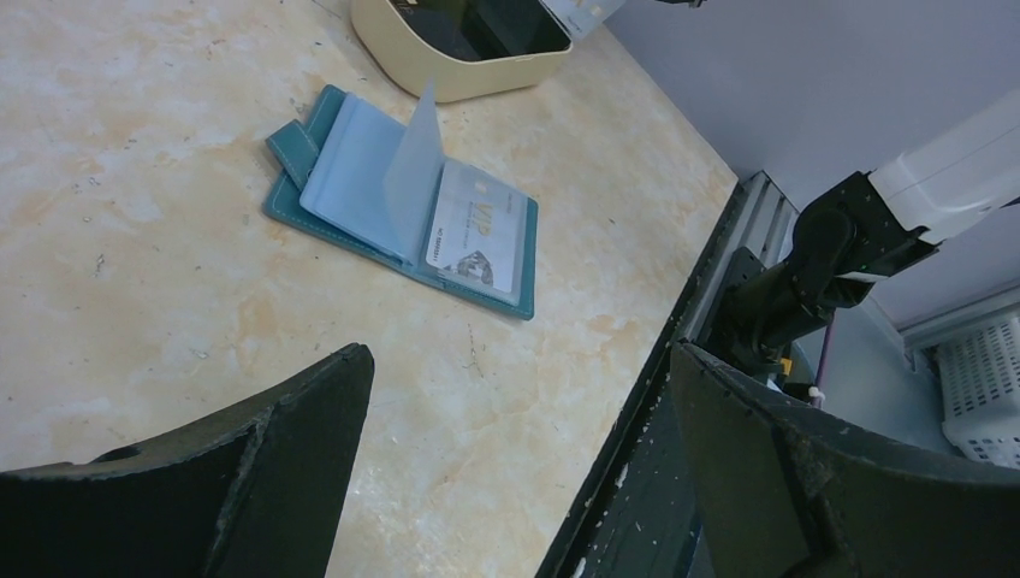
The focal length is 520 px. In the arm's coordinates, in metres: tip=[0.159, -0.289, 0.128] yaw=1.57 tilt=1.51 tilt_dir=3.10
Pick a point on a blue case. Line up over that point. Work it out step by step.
Blue case: at (295, 143)
Going straight down, the gripper lands at: (377, 465)
Offset right in the picture ~ -0.077 m
Offset up in the picture ~ 0.146 m
Picture right, in the arm's axes = (cos(yaw), sin(yaw)) = (cos(1.57), sin(1.57)) = (0.001, 1.000)
Picture up, in the arm's axes = (-sin(yaw), cos(yaw)) = (-1.000, 0.001)
Move = offset right * picture right + offset up * picture up = -0.077 * (0.001, 1.000) + 0.146 * (-1.000, 0.001) = (-0.146, -0.077) m
New position = tip + move = (0.159, -0.289) + (-0.146, -0.077) = (0.013, -0.366) m
Length of the move = sqrt((-0.146)**2 + (-0.077)**2) = 0.165 m
Lined up before the move (within 0.02 m)? 0.165 >= 0.02, so no
